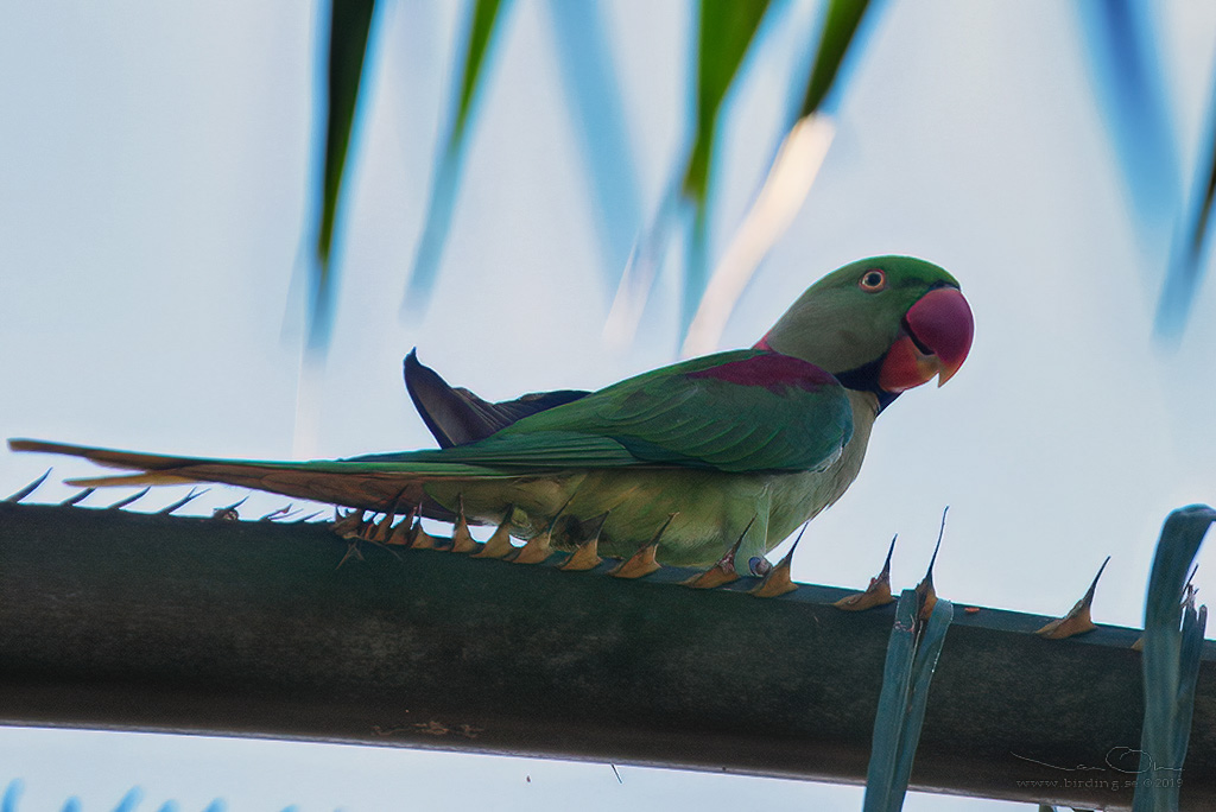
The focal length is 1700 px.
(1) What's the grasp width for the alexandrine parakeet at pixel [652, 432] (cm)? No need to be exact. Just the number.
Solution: 8
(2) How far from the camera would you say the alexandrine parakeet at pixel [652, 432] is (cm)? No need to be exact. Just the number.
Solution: 73
